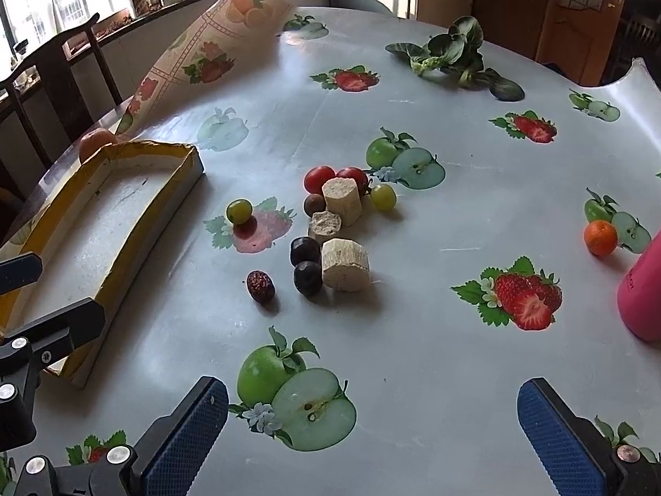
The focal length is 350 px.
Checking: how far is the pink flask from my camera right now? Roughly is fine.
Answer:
I'd estimate 9 inches.
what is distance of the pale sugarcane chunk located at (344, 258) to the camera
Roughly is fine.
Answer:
Somewhere near 10 inches.
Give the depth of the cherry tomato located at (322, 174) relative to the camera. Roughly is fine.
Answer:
Its depth is about 13 inches.
